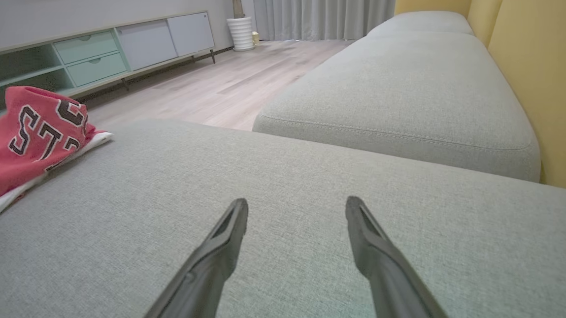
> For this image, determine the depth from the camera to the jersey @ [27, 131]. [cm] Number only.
32.1
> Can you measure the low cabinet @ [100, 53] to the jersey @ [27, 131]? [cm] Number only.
198.5
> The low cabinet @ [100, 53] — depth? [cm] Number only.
187.2
